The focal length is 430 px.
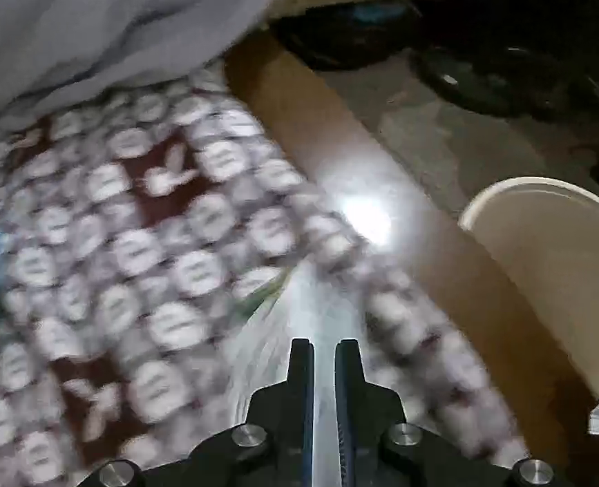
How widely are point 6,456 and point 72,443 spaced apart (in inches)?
2.21

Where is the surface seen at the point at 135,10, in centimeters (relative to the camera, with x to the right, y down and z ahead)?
(-11.1, -15.5, 23.9)

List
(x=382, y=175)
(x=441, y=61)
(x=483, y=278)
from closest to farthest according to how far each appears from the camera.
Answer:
(x=483, y=278), (x=382, y=175), (x=441, y=61)

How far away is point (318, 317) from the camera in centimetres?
19.6

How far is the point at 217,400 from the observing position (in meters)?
0.183

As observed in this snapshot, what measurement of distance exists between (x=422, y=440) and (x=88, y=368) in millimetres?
187

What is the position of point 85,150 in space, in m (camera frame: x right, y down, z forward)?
(-0.150, -0.065, 0.267)

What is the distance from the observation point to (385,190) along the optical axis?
10.24 inches

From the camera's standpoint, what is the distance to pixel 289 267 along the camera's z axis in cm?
22.2

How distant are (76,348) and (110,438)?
0.185 ft

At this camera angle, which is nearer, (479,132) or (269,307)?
(269,307)

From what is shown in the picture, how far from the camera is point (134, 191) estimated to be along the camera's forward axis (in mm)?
248

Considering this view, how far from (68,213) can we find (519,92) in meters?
1.165

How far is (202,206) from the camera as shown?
0.240 meters

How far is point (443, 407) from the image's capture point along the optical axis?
167 millimetres

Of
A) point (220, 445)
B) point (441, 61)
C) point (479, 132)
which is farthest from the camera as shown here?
point (441, 61)

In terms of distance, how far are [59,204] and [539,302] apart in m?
0.551

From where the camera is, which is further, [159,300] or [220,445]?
[159,300]

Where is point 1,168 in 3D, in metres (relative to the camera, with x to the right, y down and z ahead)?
(-0.238, -0.061, 0.275)

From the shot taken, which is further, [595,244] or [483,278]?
[595,244]

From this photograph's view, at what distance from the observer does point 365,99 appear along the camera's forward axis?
102.1 centimetres

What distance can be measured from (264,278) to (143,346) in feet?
0.238

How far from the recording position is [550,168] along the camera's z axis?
3.027 feet
